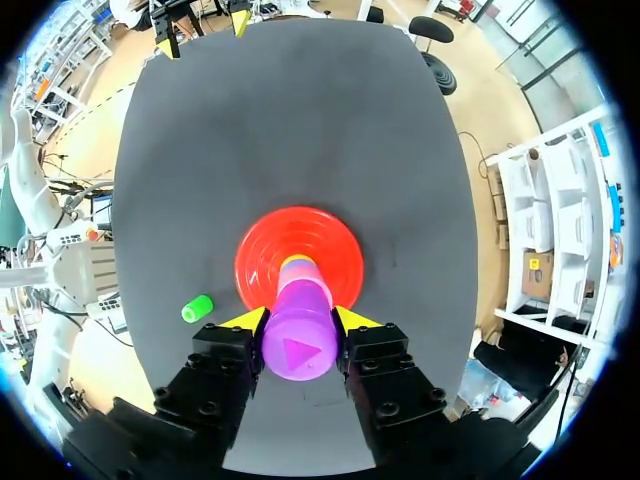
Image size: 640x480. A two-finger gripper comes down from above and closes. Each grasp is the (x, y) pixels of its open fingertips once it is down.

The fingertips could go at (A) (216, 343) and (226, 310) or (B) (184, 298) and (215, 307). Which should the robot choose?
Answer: B

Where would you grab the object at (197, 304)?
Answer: [[190, 293], [208, 321]]

